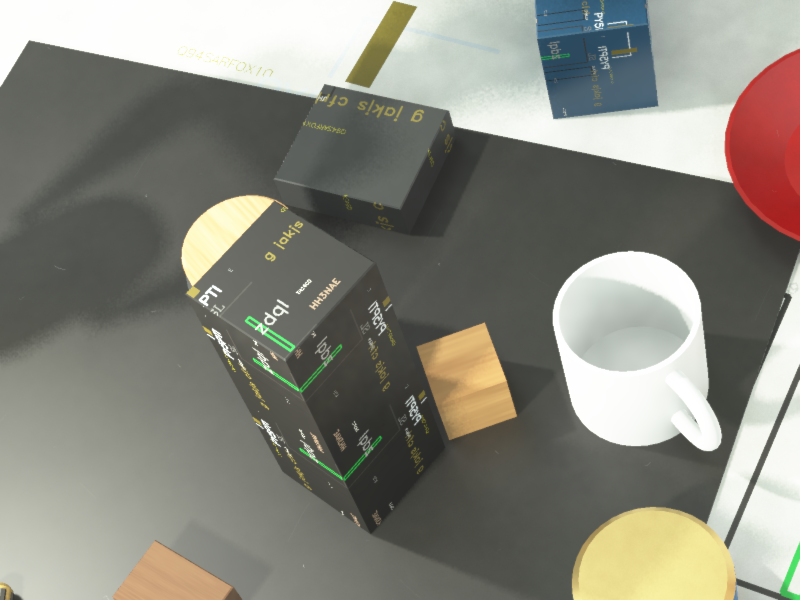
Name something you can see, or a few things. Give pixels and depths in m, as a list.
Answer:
- block (467, 381): 1.011 m
- box (320, 363): 0.883 m

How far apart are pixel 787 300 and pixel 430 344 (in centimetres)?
21.1

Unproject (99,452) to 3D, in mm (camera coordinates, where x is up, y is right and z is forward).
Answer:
(-92, -181, 1084)

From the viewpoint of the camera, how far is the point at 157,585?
1.00 metres

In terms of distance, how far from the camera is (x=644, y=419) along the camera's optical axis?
0.99m

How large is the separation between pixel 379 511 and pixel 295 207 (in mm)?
235

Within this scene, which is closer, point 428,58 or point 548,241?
point 548,241

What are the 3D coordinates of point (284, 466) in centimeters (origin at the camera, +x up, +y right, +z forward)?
(-9.6, -6.7, 103.6)

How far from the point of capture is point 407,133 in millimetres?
1132

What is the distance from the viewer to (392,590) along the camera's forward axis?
1.00 m

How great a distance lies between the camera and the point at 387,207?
110.6 cm

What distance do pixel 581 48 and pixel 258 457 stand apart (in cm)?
31.6

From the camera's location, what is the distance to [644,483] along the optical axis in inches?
39.45

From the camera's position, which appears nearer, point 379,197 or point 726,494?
point 726,494

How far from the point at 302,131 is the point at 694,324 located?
31.5 cm

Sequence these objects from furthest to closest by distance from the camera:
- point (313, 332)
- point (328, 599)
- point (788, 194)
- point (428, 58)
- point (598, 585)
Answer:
point (428, 58), point (788, 194), point (328, 599), point (598, 585), point (313, 332)

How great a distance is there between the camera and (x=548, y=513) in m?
1.00

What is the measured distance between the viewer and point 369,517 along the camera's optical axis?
3.301 feet
